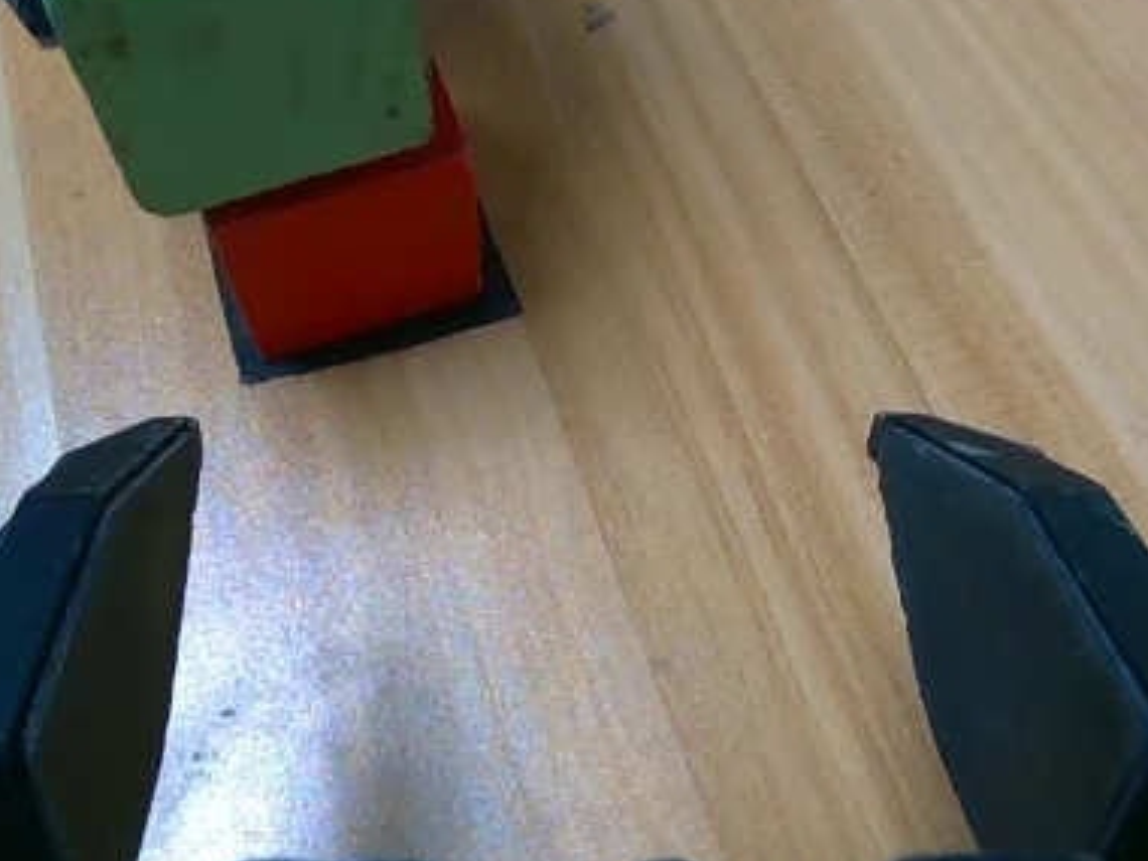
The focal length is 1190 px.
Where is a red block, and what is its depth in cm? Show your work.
Location: (354, 252)
Edges: (226, 274), (476, 176)
Span in pixels = sqrt((476 - 226)^2 + (274 - 176)^2) = 269 px
True span ≈ 4.0 cm
Depth = focal length * true span / span in pixels = 1190 * 4.0 / 269 = 17.7 cm
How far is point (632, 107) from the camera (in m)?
0.222
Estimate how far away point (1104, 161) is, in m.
0.209
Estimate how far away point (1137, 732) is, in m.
0.078
